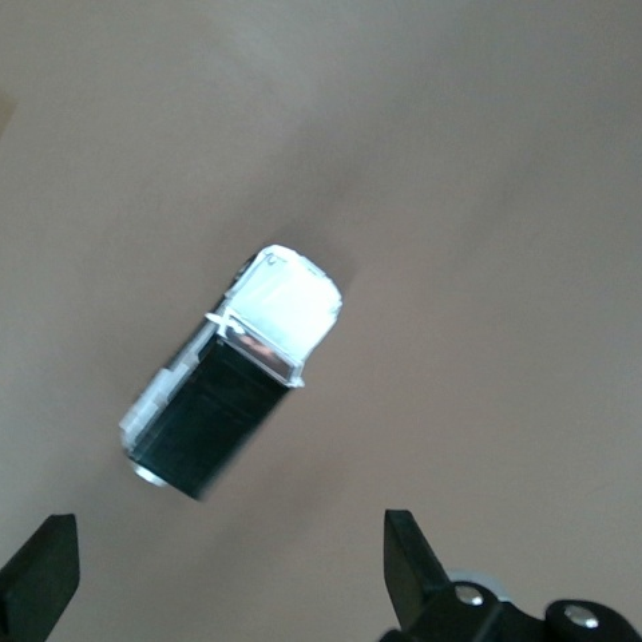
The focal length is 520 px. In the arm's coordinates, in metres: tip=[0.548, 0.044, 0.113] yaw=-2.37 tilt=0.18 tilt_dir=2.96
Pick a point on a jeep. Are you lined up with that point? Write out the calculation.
Jeep: at (229, 389)
Spot straight below the gripper: (225, 420)
Error right in the picture: about 0.002 m
Error up in the picture: about 0.015 m
Picture right, in the arm's axes = (cos(yaw), sin(yaw)) = (cos(-2.37), sin(-2.37)) = (-0.717, -0.697)
Picture up, in the arm's axes = (-sin(yaw), cos(yaw)) = (0.697, -0.717)
Move = error right * picture right + error up * picture up = 0.002 * (-0.717, -0.697) + 0.015 * (0.697, -0.717) = (0.009, -0.012) m
New position = tip + move = (0.548, 0.044) + (0.009, -0.012) = (0.557, 0.032) m
Distance to move = sqrt(0.009^2 + (-0.012)^2) = 0.015 m
Lined up (within 0.02 m)? 0.015 < 0.02, so yes
